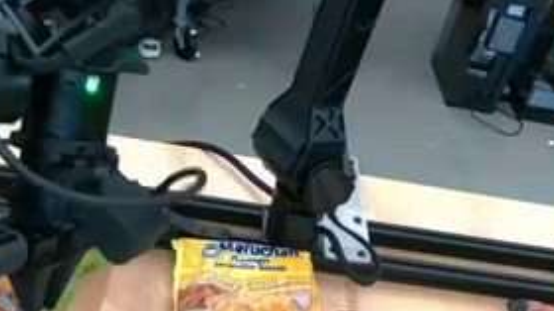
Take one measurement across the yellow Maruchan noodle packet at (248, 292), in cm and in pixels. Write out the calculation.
Actual size ≈ 13.1 cm
Opposite edges: (174, 288), (316, 297)
Size in pixels = √((316 − 174)² + (297 − 288)²) = 142 px
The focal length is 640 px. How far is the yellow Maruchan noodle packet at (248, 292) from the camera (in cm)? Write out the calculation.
Depth = focal length × actual size / size in pixels = 640 × 13.1 / 142 = 59.0 cm
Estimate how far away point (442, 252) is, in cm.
70.7
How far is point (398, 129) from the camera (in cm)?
257.3
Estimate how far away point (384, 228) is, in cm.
70.4
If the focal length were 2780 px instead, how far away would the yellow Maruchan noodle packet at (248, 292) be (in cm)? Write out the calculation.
Depth = focal length × actual size / size in pixels = 2780 × 13.1 / 142 = 256.5 cm
